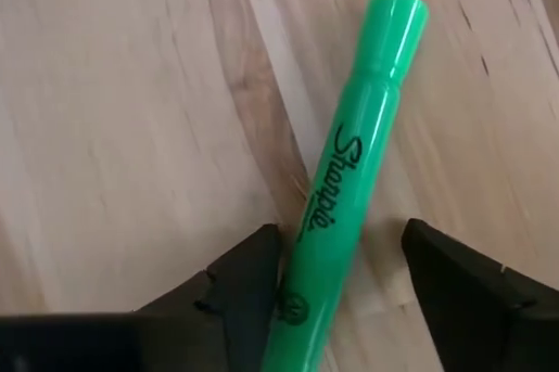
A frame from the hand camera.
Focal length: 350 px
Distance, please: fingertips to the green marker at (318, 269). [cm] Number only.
1.9
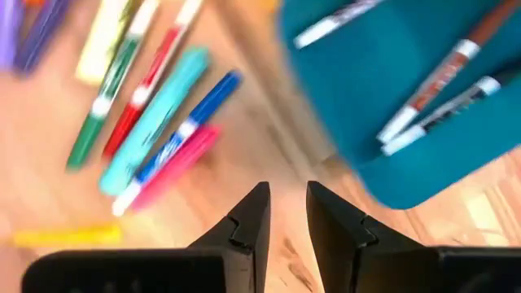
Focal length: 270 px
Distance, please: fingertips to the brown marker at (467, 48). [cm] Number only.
17.3
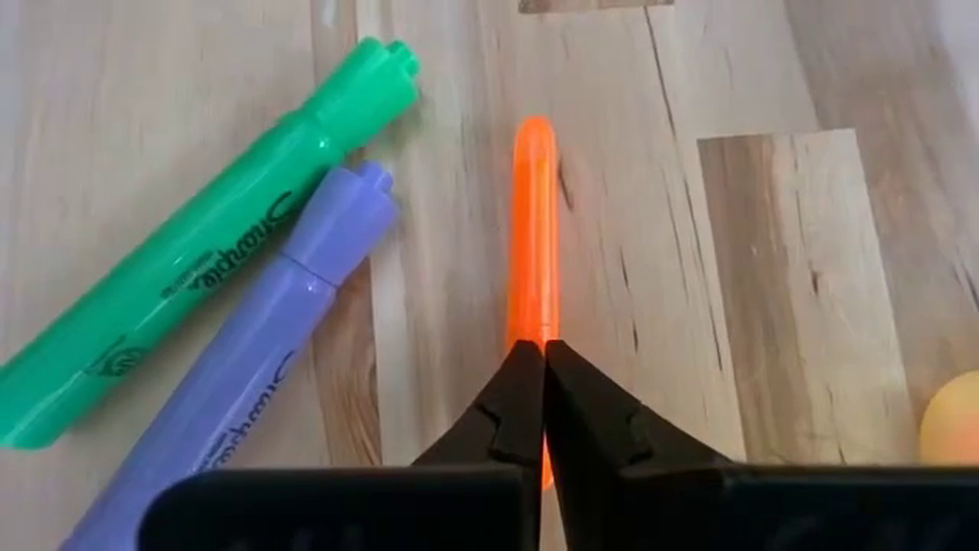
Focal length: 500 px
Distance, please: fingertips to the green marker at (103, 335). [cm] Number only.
8.2
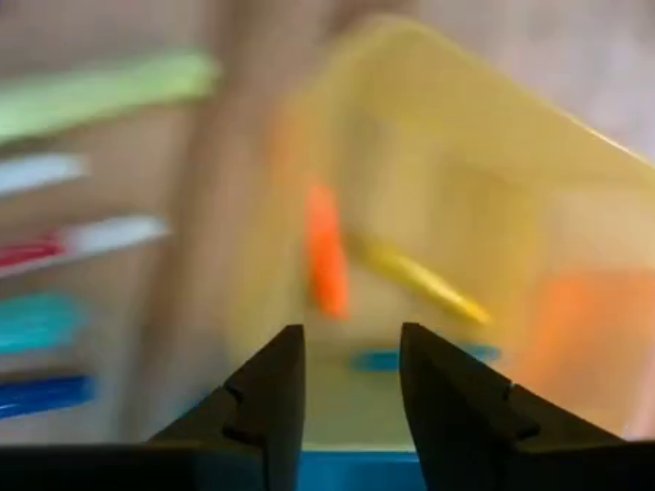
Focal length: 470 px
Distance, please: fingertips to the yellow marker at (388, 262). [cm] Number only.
11.2
